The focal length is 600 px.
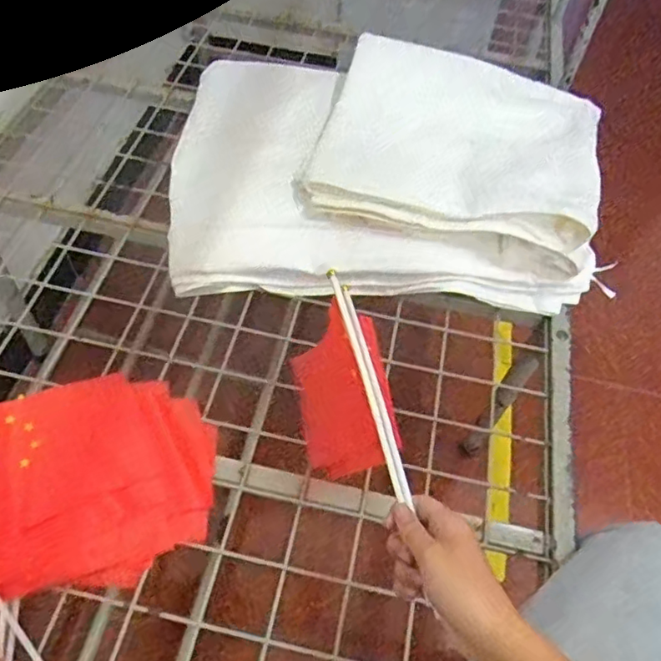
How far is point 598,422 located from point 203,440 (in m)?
0.882

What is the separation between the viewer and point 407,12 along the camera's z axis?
1.485m

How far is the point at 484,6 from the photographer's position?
1381 mm

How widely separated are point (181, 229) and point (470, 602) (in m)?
0.570

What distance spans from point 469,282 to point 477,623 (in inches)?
18.53

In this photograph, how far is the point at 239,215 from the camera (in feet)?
2.511

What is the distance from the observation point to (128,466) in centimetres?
60.6

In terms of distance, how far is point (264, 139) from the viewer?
81.7 centimetres

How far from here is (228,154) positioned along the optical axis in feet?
2.628

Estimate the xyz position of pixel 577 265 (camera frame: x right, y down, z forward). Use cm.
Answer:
(30.0, -7.9, 72.5)

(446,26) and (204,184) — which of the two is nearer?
(204,184)

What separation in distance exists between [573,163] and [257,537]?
0.600 metres

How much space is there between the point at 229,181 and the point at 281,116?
14.3 centimetres

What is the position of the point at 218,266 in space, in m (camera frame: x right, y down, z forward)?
(-0.142, -0.081, 0.755)

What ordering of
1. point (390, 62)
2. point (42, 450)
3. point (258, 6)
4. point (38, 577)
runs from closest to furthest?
point (38, 577) → point (42, 450) → point (390, 62) → point (258, 6)

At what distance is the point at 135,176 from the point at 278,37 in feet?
3.089

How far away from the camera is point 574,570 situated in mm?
547

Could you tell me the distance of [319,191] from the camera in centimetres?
74.6

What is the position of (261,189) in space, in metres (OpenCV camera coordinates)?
(-0.089, -0.183, 0.774)

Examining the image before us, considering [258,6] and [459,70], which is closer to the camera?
[459,70]

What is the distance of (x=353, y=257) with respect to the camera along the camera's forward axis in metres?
0.765

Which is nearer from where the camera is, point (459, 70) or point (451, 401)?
point (451, 401)

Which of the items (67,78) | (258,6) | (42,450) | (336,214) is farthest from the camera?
(258,6)
